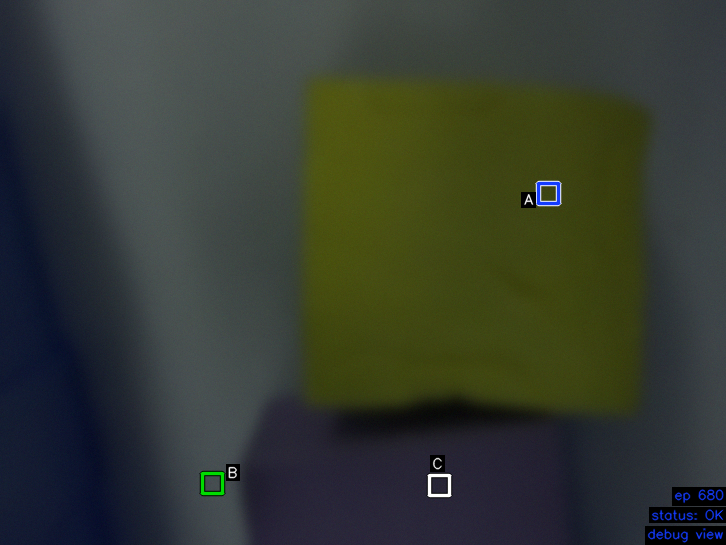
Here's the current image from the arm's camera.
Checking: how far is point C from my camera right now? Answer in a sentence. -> The distance between the lens and point C is 188 millimetres.
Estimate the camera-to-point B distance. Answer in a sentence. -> The camera is separated from point B by 249 millimetres.
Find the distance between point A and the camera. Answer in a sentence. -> Point A sits 185 millimetres from the camera.
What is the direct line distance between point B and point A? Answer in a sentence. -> A straight line from point B to point A would be 112 millimetres long.
